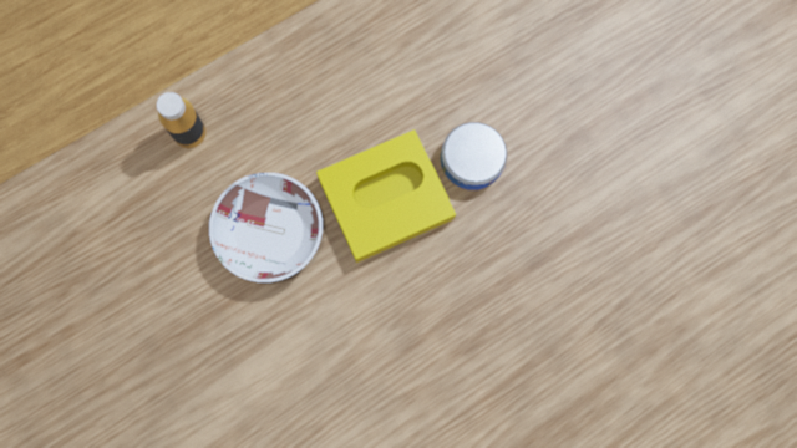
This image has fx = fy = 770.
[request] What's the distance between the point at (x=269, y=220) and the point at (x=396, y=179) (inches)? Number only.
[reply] 6.8
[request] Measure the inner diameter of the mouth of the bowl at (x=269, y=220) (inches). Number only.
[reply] 5.2
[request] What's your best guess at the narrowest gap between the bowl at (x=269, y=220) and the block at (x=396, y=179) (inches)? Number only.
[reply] 0.7
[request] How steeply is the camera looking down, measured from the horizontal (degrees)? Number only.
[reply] 77
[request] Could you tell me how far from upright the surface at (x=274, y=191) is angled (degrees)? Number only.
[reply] 47
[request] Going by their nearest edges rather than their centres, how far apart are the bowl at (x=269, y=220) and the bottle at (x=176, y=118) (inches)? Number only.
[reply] 3.3
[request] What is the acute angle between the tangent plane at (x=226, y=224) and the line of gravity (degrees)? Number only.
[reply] 45
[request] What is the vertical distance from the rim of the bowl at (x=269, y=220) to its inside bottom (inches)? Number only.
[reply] 1.2
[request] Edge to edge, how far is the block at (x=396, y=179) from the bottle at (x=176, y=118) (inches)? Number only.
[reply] 6.3
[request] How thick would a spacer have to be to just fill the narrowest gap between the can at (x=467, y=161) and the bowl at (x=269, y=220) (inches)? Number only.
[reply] 6.7
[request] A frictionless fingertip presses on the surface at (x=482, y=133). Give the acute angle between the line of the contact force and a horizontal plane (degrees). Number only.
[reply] 89
